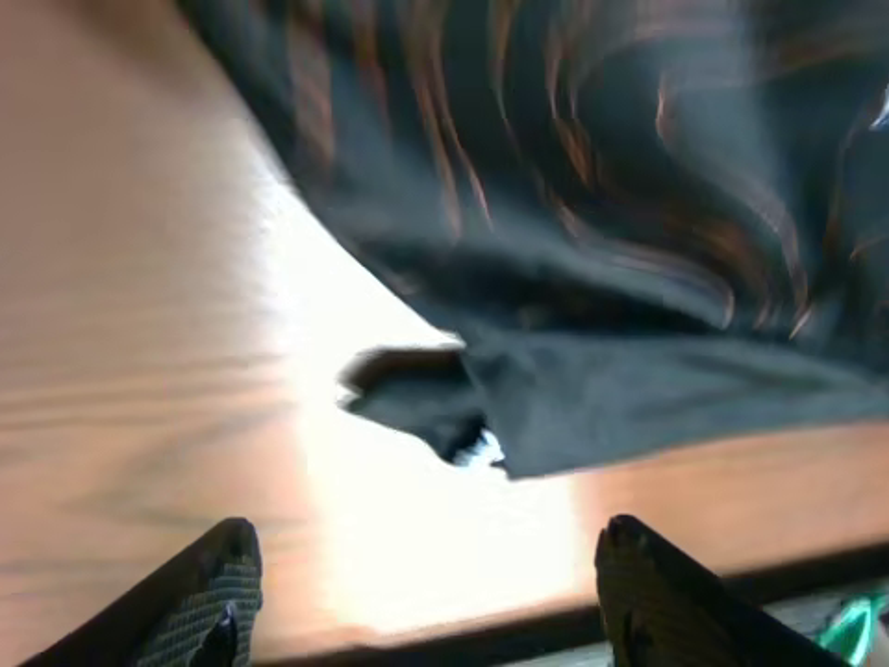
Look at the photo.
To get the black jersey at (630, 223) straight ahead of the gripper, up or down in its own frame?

The gripper should go up.

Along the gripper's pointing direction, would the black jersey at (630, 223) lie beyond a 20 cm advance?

no

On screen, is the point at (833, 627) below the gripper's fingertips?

Yes.

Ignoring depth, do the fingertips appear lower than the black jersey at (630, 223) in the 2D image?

Yes.

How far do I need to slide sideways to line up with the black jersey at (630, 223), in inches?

My estimate is 2.1 in right.

